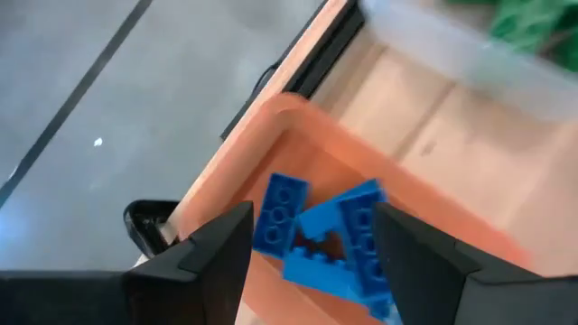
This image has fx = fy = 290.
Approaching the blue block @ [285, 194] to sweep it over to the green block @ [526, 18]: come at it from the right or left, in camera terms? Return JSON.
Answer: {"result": "left"}
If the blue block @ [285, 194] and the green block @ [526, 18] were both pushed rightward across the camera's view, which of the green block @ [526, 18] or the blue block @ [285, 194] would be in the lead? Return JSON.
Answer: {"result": "the green block"}
